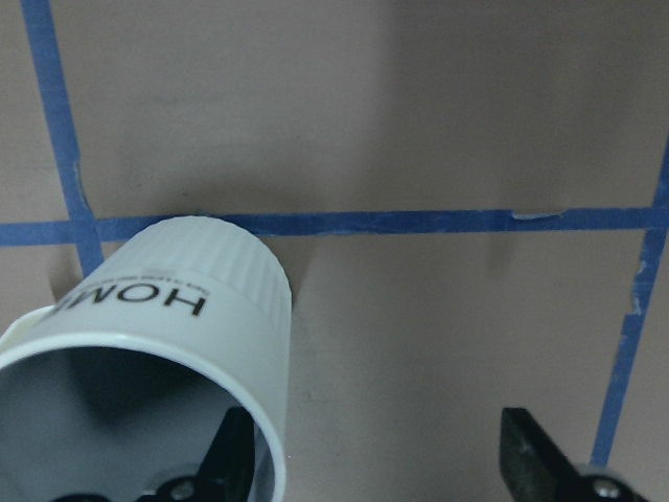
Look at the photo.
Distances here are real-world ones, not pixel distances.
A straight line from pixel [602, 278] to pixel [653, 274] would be 23 millimeters long.
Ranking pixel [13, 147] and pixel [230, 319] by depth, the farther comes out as pixel [13, 147].
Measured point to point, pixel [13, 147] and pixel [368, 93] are 137 millimeters apart.
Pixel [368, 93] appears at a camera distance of 183 millimeters.
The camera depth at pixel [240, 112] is 183 millimeters.
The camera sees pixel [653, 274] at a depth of 216 millimeters.
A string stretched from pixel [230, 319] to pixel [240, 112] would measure 87 millimeters.
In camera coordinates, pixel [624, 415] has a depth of 245 millimeters.
